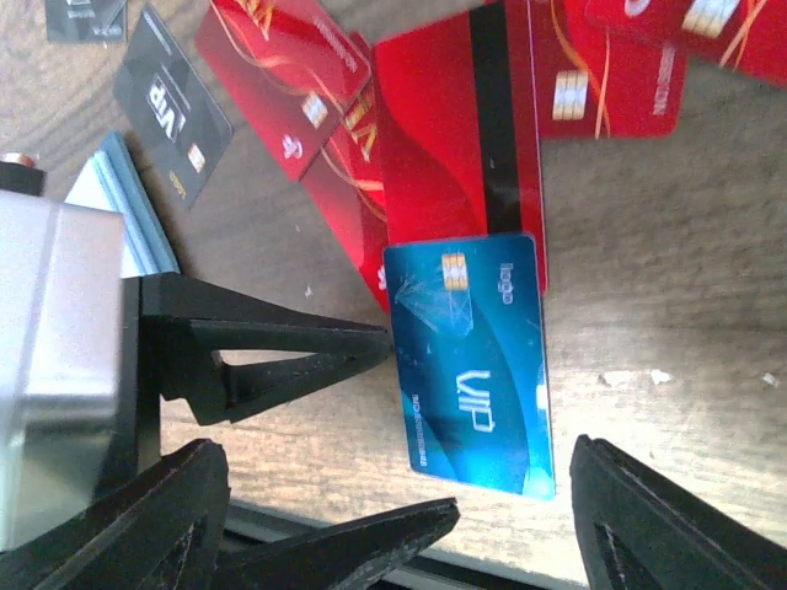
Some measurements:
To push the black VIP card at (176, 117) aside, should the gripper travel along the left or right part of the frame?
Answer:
left
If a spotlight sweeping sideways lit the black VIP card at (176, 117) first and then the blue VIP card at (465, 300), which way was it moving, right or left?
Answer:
right
